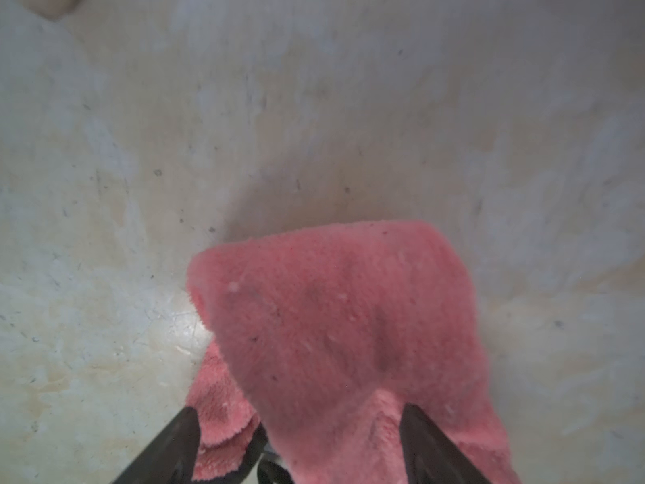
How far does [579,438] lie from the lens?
152 millimetres

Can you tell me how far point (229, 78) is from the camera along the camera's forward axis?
10.6 cm

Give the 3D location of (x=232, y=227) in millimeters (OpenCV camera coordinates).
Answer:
(-41, -6, 120)

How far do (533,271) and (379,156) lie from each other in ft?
0.278

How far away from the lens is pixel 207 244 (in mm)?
122

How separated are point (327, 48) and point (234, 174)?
0.057 m

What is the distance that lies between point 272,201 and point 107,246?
0.082 metres

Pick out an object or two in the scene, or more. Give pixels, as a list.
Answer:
- pink rag [338, 319]

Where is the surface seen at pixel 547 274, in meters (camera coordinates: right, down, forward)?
(0.099, 0.014, 0.129)

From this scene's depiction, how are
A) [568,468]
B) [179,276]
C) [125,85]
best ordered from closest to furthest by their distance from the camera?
[125,85] < [179,276] < [568,468]

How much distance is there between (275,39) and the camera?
104mm

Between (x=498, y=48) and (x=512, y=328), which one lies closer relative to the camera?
(x=498, y=48)

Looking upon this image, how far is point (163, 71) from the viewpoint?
0.343ft

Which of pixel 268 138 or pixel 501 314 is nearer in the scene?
pixel 268 138

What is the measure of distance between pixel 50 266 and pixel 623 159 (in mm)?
254

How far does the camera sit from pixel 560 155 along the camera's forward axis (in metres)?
0.117

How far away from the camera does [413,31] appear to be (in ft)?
0.344

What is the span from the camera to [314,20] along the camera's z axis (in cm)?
10.3
